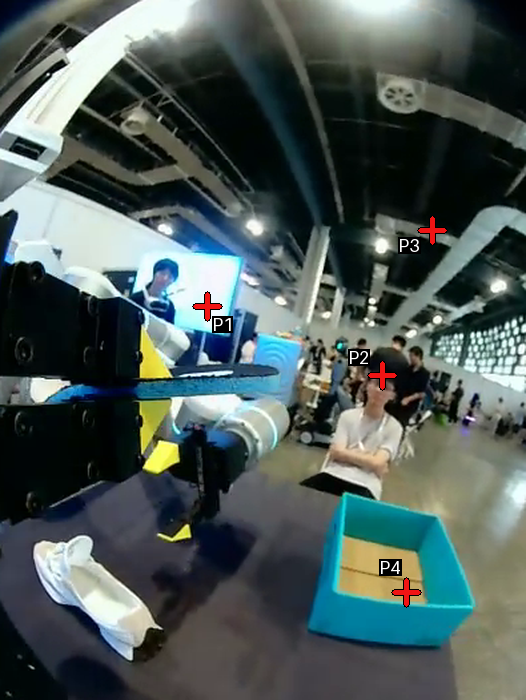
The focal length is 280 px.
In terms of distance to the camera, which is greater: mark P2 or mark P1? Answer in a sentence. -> Mark P1 is further away.
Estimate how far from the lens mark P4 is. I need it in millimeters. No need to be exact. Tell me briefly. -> Somewhere near 399 mm.
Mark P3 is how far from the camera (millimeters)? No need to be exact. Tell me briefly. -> Approximately 4960 mm.
